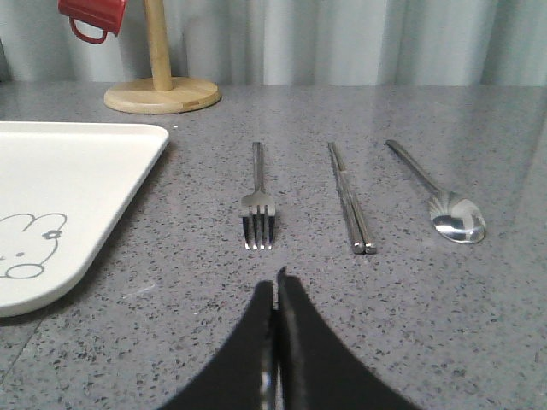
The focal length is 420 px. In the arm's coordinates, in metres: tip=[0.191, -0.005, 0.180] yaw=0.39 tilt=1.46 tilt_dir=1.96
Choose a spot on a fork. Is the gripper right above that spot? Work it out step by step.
Fork: at (259, 204)
Going straight down, the gripper lands: below the picture
Offset right in the picture ≈ -0.013 m
Offset up in the picture ≈ 0.166 m
Picture right, in the arm's axes = (cos(yaw), sin(yaw)) = (cos(0.39), sin(0.39)) = (0.925, 0.380)
Picture up, in the arm's axes = (-sin(yaw), cos(yaw)) = (-0.380, 0.925)
Move = offset right × picture right + offset up × picture up = -0.013 × (0.925, 0.380) + 0.166 × (-0.380, 0.925) = (-0.075, 0.149) m
Target = tip + move = (0.191, -0.005) + (-0.075, 0.149) = (0.116, 0.144) m
Length of the move = √((-0.075)² + 0.149²) = 0.167 m
Lined up (within 0.02 m)? 0.167 ≥ 0.02, so no
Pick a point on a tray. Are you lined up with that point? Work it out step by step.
Tray: at (73, 175)
Going straight down, the gripper lands: below the picture
Offset right in the picture ≈ -0.172 m
Offset up in the picture ≈ 0.235 m
Picture right, in the arm's axes = (cos(yaw), sin(yaw)) = (cos(0.39), sin(0.39)) = (0.925, 0.380)
Picture up, in the arm's axes = (-sin(yaw), cos(yaw)) = (-0.380, 0.925)
Move = offset right × picture right + offset up × picture up = -0.172 × (0.925, 0.380) + 0.235 × (-0.380, 0.925) = (-0.248, 0.152) m
Target = tip + move = (0.191, -0.005) + (-0.248, 0.152) = (-0.057, 0.147) m
Length of the move = √((-0.248)² + 0.152²) = 0.291 m
Lined up (within 0.02 m)? 0.291 ≥ 0.02, so no
